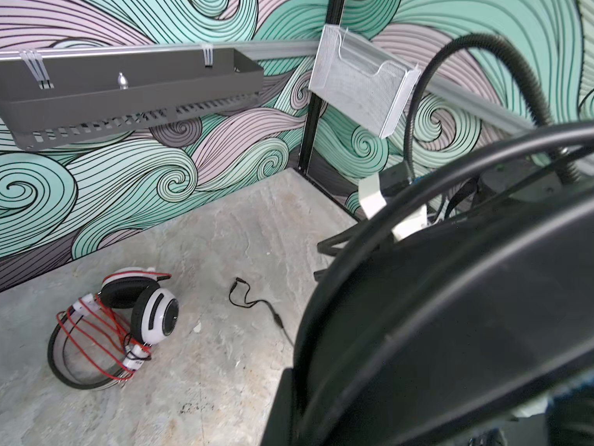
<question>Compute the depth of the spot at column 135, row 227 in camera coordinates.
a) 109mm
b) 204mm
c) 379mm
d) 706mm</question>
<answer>d)</answer>
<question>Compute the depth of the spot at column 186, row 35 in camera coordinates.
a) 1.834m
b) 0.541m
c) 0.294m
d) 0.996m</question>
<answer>b)</answer>
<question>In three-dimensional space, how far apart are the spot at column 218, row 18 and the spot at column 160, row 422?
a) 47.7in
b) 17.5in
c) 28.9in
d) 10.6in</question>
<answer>c)</answer>
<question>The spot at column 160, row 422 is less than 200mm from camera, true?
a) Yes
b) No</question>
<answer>b)</answer>
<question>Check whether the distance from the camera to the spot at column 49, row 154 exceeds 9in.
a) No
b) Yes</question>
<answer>b)</answer>
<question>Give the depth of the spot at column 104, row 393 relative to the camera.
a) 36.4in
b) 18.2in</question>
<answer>b)</answer>
